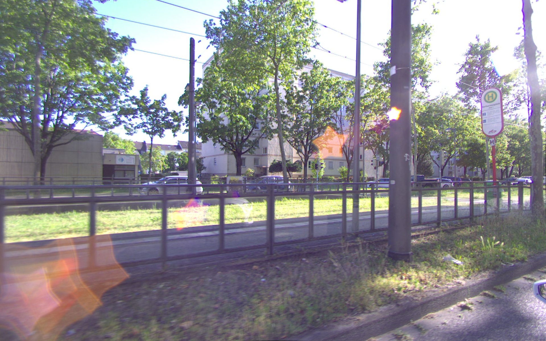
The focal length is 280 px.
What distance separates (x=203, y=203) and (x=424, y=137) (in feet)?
148

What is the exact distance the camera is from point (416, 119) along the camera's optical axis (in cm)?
4109

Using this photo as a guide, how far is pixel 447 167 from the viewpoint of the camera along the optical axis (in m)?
73.3

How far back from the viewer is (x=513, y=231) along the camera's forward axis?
19.7ft

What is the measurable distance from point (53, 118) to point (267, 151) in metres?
26.1

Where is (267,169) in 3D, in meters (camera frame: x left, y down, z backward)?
(1.22, -0.42, -43.33)

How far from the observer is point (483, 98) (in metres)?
8.35

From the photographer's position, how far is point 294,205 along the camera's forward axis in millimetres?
11665

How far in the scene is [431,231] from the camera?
18.6 feet

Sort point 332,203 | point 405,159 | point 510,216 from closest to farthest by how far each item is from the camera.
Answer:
point 405,159
point 510,216
point 332,203

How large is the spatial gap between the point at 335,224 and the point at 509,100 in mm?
46330

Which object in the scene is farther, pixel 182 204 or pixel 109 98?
pixel 109 98

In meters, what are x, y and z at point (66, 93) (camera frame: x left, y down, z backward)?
(16.81, -6.12, -22.51)

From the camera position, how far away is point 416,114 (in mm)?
41473

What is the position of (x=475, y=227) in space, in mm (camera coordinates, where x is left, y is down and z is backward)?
(-4357, 1155, -6101)

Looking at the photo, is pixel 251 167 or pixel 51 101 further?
pixel 251 167

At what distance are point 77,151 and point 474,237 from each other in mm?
36991

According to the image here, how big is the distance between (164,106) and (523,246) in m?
29.2

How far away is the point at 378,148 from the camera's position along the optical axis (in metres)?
40.3

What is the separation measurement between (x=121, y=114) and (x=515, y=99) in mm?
48607

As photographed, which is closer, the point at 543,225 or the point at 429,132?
the point at 543,225

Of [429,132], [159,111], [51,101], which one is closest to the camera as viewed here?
[51,101]

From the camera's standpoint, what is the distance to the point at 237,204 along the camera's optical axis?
12249 millimetres
